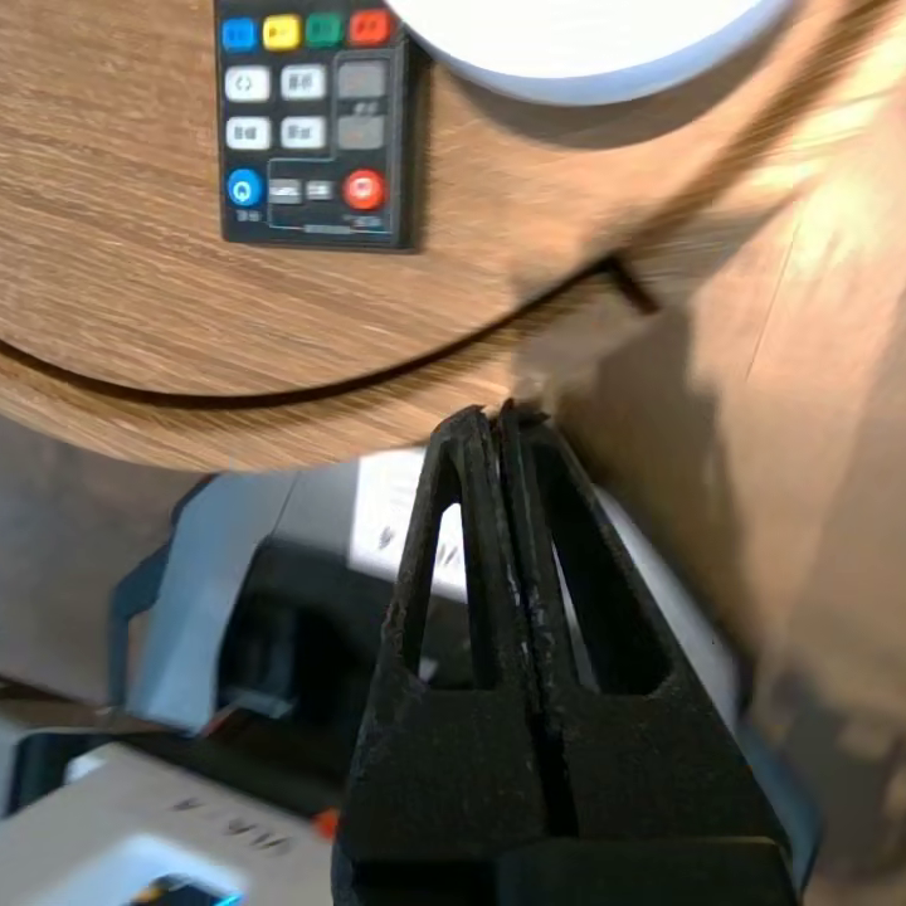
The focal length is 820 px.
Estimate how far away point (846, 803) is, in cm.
73.0
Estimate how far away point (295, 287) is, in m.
0.203
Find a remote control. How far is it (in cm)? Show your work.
Position in the image: (320, 64)
Opposite edges: (220, 125), (413, 125)
Size in the image = 413 − 220 = 193 px
Real size ≈ 4.4 cm
Depth = focal length × real size / size in the image = 820 × 4.4 / 193 = 18.7 cm
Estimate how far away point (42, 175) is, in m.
0.225
